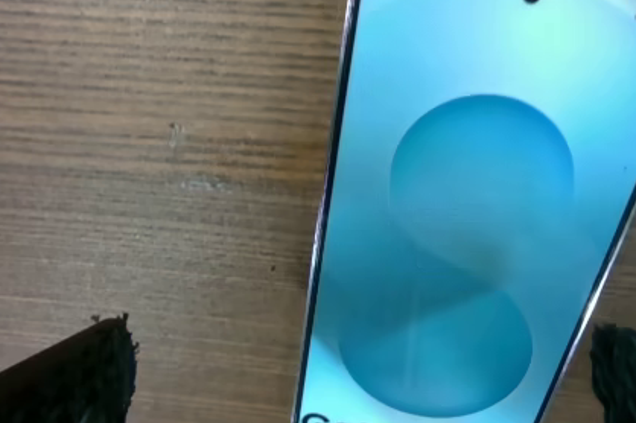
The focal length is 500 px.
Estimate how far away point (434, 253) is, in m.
0.119
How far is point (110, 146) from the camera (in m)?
0.126
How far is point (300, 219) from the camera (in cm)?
12.9
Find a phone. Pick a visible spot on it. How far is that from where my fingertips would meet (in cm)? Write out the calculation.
Where the fingertips would meet: at (368, 351), depth: about 9.5 cm
Phone: at (519, 63), depth: about 10.1 cm
Forward = object depth - fingertip depth = 10.1 - 9.5 = 0.6 cm
Right of the fingertips: about 3.1 cm
Down from the fingertips: about -5.7 cm
Distance = sqrt(forward^2 + right^2 + down^2) = sqrt(0.6^2 + 3.1^2 + (-5.7)^2) = 6.5 cm
